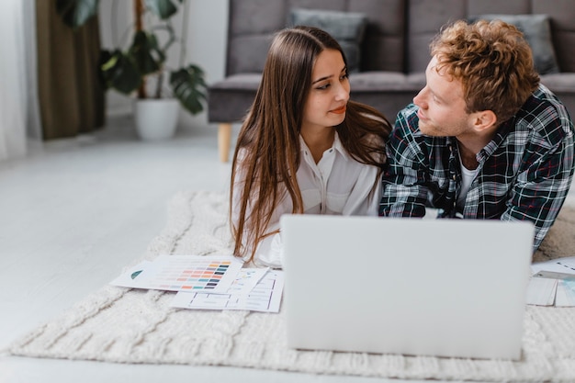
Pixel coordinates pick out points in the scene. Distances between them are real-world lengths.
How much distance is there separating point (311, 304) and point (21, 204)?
4.99 feet

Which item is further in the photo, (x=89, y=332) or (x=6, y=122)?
(x=6, y=122)

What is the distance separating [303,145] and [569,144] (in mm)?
635

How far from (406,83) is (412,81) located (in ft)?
0.11

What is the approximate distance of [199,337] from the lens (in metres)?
1.29

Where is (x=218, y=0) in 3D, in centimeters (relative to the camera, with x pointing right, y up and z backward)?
(-42, 115, -407)

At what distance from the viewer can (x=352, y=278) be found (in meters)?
1.15

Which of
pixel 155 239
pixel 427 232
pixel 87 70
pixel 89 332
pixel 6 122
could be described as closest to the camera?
pixel 427 232

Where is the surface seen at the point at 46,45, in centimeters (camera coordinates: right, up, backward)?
(-121, 73, -339)

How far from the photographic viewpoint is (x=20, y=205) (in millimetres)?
2328

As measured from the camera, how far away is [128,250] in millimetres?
1876

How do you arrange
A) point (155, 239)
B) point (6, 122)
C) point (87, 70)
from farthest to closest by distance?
point (87, 70)
point (6, 122)
point (155, 239)

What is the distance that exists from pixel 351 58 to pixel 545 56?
872mm

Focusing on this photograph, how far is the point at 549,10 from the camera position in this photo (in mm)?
3236

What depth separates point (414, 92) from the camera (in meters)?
2.85

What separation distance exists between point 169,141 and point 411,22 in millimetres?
1437

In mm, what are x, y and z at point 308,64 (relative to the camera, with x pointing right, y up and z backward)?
(49, 302, -1611)

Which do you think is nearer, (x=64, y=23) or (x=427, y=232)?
(x=427, y=232)

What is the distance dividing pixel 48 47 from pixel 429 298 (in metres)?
2.82

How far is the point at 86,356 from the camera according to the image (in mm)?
1219

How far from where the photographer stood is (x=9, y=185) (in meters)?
2.61

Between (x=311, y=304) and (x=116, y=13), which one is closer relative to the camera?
(x=311, y=304)

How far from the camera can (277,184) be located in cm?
170
